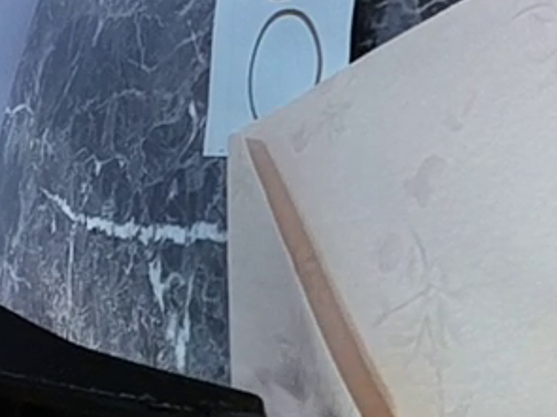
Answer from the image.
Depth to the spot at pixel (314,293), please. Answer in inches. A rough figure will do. 5 in.
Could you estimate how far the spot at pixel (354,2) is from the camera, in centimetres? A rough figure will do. 14 cm.
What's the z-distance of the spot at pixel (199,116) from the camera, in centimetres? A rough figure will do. 20 cm.
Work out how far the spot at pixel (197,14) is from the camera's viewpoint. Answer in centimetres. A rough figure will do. 22 cm.
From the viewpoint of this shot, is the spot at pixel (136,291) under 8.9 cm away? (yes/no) No.
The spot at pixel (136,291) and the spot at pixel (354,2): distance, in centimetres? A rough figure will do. 13 cm.
